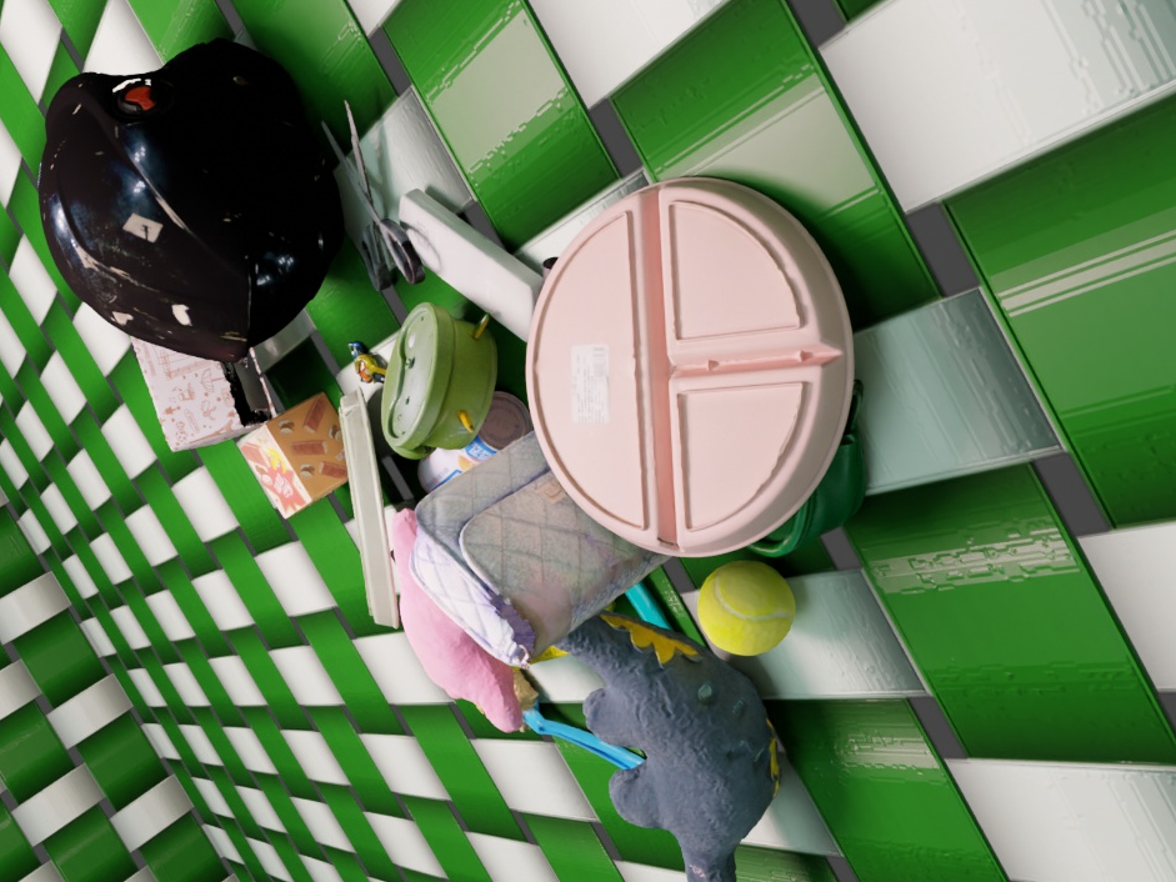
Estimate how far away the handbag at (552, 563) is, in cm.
79.5
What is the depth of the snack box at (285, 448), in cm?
120.9
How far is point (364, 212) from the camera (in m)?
0.926
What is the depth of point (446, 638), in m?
0.944
